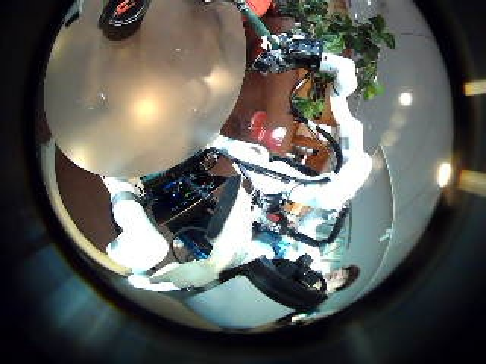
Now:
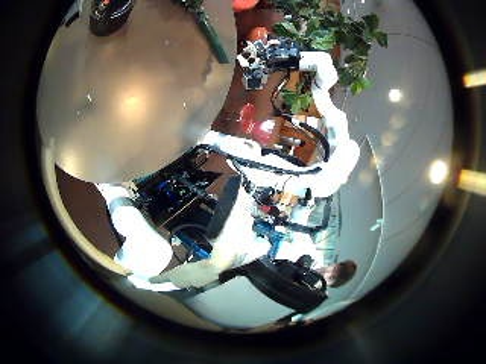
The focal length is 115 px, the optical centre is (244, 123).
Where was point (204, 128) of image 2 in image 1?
[213, 132]
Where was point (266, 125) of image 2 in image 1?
[277, 133]
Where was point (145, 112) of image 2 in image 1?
[155, 112]
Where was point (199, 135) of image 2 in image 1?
[209, 139]
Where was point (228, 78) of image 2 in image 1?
[239, 81]
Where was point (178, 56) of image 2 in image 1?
[189, 61]
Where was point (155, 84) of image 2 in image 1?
[167, 85]
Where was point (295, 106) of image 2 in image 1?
[307, 113]
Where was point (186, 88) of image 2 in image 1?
[196, 91]
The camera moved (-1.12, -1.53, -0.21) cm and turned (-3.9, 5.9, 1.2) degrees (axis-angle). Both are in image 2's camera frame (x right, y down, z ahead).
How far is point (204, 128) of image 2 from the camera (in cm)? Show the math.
Match in image 1: (213, 132)
Lens distortion: small
Without the rotation = (213, 132) rotated by (3.9, -5.9, -1.2) degrees = (200, 125)
Disparity in x = 200 - 204 = -4 px, too small to triangulate
Depth by eye ≈ 48.8 cm
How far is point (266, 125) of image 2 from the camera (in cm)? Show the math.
Match in image 1: (277, 133)
Lens distortion: small
Without the rotation = (277, 133) rotated by (3.9, -5.9, -1.2) degrees = (265, 124)
Disparity in x = 265 - 266 = -1 px, too small to triangulate
Depth by eye ≈ 180.7 cm
